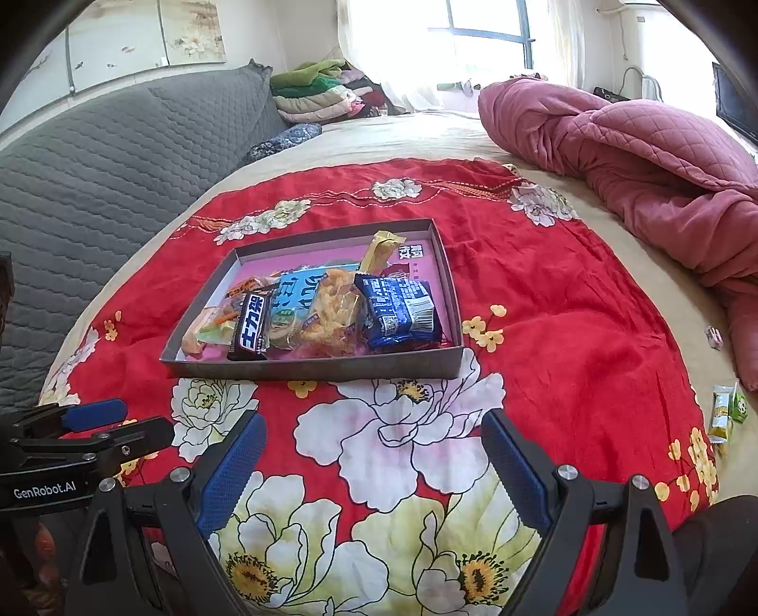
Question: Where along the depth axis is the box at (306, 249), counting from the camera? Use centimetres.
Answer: 40.1 centimetres.

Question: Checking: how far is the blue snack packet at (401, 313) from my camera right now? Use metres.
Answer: 0.222 metres.

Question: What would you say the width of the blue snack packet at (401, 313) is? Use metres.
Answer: 0.054 metres.

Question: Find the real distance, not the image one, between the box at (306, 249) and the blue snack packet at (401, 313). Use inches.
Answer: 9.4 inches.

